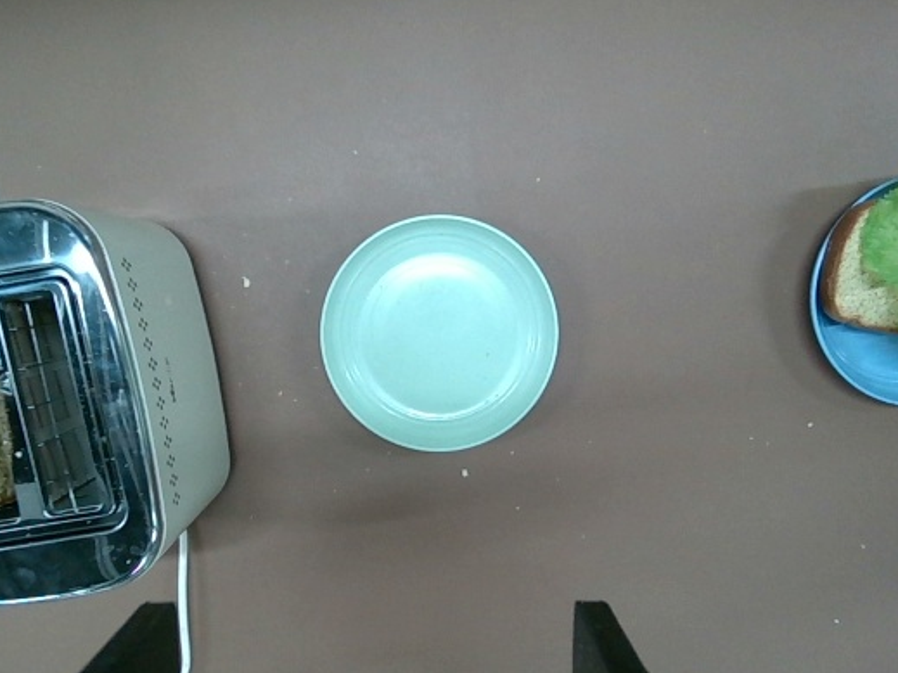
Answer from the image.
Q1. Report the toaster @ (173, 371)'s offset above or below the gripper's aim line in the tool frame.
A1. up by 28 mm

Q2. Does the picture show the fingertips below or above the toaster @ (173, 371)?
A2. below

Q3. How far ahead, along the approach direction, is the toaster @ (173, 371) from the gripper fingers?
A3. 314 mm

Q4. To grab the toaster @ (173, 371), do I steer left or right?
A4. left

